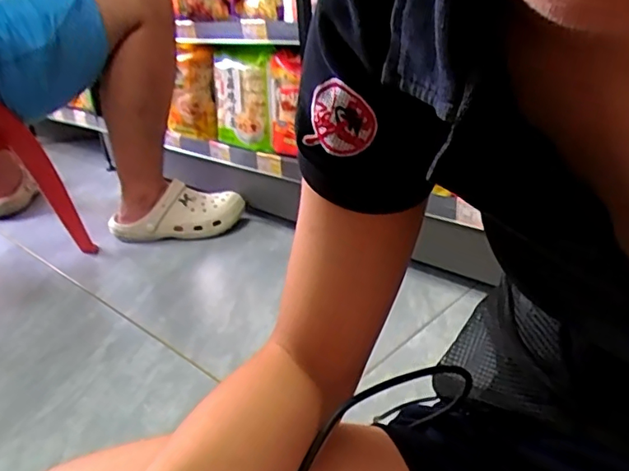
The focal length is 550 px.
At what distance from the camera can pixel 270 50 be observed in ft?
3.900

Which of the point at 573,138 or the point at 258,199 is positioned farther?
the point at 258,199

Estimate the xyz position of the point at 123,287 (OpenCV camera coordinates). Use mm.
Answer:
(-359, 99, 1035)

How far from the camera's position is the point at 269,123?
4.080 ft

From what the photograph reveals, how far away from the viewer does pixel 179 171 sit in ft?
4.167

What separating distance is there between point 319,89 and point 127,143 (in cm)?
102.6

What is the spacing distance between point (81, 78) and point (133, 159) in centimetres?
19.8

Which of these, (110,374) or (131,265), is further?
(131,265)

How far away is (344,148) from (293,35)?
892mm

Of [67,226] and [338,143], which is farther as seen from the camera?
[67,226]

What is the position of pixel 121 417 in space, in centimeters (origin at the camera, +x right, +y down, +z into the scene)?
(-24.8, 23.4, 70.5)

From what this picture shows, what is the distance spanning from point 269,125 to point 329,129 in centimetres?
98.9

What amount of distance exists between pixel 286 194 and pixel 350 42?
1.023 meters

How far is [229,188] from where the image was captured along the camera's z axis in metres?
1.271

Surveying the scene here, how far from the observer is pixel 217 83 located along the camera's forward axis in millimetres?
1333

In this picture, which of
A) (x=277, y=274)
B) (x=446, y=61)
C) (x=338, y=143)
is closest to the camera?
(x=446, y=61)

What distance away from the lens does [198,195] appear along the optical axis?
125.8 cm

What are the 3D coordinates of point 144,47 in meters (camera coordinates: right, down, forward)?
(-0.356, -0.393, 1.149)

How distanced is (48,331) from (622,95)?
2.982 feet

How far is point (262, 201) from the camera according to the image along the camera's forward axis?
127.2 centimetres

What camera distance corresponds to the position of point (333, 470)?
0.358 meters

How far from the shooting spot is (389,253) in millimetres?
326

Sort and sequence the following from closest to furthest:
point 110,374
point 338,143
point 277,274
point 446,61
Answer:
point 446,61
point 338,143
point 110,374
point 277,274
